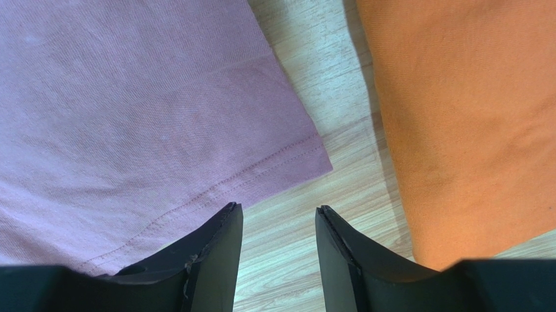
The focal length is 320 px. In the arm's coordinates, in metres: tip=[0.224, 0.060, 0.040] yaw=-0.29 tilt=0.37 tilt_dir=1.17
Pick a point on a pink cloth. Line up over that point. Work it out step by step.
Pink cloth: pixel (142, 125)
Going straight down, the gripper lands at: (275, 184)
Gap right in the picture ~ -0.059 m
Gap up in the picture ~ 0.040 m
Picture right, in the arm's axes = (cos(yaw), sin(yaw)) = (cos(-0.29), sin(-0.29)) = (0.958, -0.286)
Picture up, in the arm's axes = (-sin(yaw), cos(yaw)) = (0.286, 0.958)
Move = gap right * picture right + gap up * picture up = -0.059 * (0.958, -0.286) + 0.040 * (0.286, 0.958) = (-0.045, 0.055) m
Goal = tip + move = (0.224, 0.060) + (-0.045, 0.055) = (0.179, 0.115) m
Distance to move = sqrt((-0.045)**2 + 0.055**2) = 0.071 m
Lined up to begin with (within 0.02 m)? 0.071 >= 0.02, so no
